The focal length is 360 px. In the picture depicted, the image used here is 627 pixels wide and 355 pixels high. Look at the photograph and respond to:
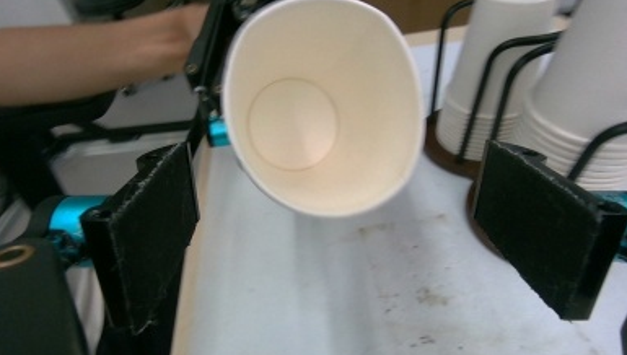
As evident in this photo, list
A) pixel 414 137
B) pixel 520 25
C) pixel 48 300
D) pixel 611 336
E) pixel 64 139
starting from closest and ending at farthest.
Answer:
1. pixel 48 300
2. pixel 414 137
3. pixel 611 336
4. pixel 520 25
5. pixel 64 139

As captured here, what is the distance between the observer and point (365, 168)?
157 mm

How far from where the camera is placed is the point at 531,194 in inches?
3.20

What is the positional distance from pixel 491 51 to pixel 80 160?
5.514 ft

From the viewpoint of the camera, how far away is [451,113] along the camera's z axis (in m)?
0.323

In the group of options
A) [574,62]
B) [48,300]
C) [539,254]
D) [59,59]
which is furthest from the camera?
[59,59]

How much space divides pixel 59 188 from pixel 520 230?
587mm

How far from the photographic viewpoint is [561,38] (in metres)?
0.207

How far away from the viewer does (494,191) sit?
3.72 inches

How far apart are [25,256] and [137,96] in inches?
82.80

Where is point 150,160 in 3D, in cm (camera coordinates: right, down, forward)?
(-4.0, -0.4, 8.7)

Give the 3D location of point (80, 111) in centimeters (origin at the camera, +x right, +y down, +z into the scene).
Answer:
(-26.6, -7.5, 39.8)

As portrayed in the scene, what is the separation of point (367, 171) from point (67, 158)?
5.737ft

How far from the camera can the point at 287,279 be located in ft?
0.903

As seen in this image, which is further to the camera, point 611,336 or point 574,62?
point 611,336

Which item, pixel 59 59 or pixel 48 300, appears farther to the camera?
pixel 59 59

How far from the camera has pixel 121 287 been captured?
68 millimetres

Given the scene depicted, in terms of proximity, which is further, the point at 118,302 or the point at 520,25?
the point at 520,25

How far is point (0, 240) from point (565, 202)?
62.15 inches

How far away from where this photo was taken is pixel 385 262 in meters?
0.277

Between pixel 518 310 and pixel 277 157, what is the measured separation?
0.645 ft

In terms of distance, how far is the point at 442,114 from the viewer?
343mm

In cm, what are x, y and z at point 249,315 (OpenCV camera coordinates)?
(-4.7, 10.1, 25.7)
